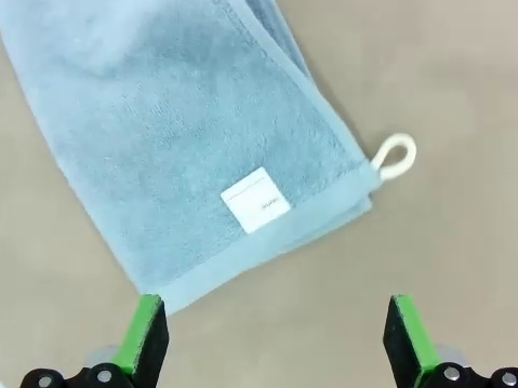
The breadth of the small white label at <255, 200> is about 3 cm.
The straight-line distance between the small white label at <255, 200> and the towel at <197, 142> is 5 cm.
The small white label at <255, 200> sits 24 cm from the camera.
